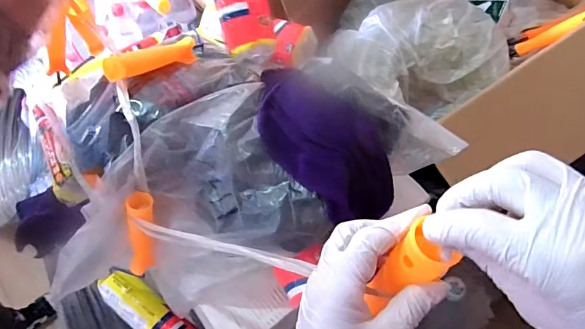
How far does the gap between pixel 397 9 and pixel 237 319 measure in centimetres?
68.0

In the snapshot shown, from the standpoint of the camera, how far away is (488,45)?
0.838m

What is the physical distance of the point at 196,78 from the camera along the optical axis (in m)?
0.585

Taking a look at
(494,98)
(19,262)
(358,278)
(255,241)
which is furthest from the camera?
(19,262)

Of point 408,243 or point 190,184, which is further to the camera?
point 190,184

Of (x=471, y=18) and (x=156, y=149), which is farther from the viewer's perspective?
(x=471, y=18)

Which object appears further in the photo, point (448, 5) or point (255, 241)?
point (448, 5)

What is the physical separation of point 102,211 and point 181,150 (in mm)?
127

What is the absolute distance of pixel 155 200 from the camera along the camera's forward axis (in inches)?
20.97

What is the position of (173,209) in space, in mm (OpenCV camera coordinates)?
(-163, 61, 541)

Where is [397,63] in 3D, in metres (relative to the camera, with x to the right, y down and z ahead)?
(0.204, -0.196, 0.787)

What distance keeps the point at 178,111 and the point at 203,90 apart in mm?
58

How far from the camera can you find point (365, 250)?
255mm

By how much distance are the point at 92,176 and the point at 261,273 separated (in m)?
0.258

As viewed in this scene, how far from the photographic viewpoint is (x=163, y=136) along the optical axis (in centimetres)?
53.3

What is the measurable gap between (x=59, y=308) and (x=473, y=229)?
962 mm

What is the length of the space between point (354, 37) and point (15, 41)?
0.614 meters

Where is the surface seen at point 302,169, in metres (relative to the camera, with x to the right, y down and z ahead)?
(0.012, 0.006, 0.486)

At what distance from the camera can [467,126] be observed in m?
0.824

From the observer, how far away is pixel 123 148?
0.528m

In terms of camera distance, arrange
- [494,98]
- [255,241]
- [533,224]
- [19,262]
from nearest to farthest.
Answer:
[533,224]
[255,241]
[494,98]
[19,262]

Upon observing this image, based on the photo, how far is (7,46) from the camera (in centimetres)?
35.1

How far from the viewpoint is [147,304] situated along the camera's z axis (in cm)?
69.0
